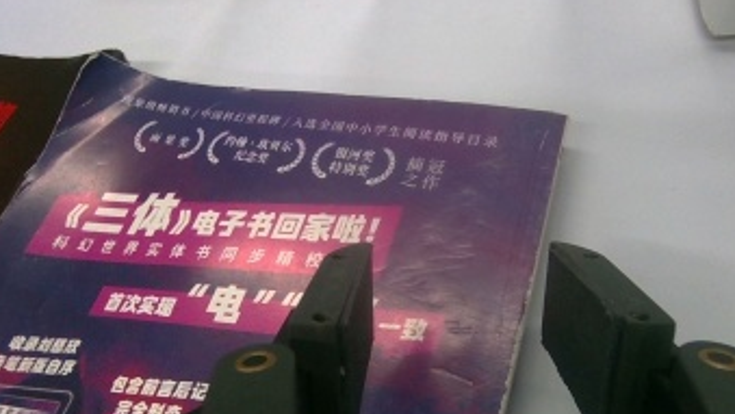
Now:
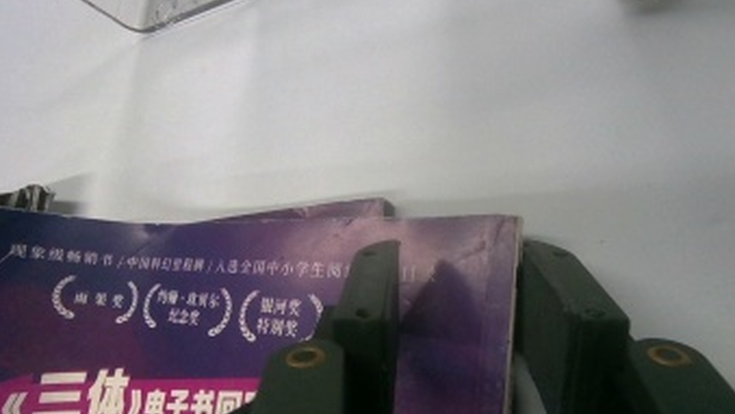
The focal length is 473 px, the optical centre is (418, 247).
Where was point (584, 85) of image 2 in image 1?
[658, 78]
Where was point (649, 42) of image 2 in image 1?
[709, 61]
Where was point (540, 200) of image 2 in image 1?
[615, 147]
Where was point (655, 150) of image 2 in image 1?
[708, 129]
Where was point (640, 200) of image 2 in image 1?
[694, 159]
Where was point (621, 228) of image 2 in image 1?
[678, 175]
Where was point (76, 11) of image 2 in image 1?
out of view
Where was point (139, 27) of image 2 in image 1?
out of view
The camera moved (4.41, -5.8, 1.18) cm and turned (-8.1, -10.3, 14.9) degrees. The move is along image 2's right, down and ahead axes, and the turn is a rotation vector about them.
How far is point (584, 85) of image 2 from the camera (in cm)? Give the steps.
Match in image 1: (658, 78)
Lens distortion: small
Without the rotation = (658, 78) rotated by (8.1, 10.3, -14.9) degrees = (727, -108)
Disparity in y = -108 - 85 = -193 px
Pixels from centre = -108 - 247 = -355 px
Depth = (focal length * move down - pixels from centre * move ahead) / disparity = (473 * (-5.8) - (-355) * 1.18) / (-193) = (-2743.4 - (-418.9)) / (-193) = -2324.5 / (-193) = 12.0 cm
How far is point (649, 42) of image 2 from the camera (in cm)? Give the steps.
Match in image 1: (709, 61)
Lens distortion: small
Without the rotation = (709, 61) rotated by (8.1, 10.3, -14.9) degrees = (791, -155)
Disparity in y = -155 - 42 = -197 px
Pixels from centre = -155 - 247 = -402 px
Depth = (focal length * move down - pixels from centre * move ahead) / disparity = (473 * (-5.8) - (-402) * 1.18) / (-197) = (-2743.4 - (-474.36)) / (-197) = -2269.04 / (-197) = 11.5 cm
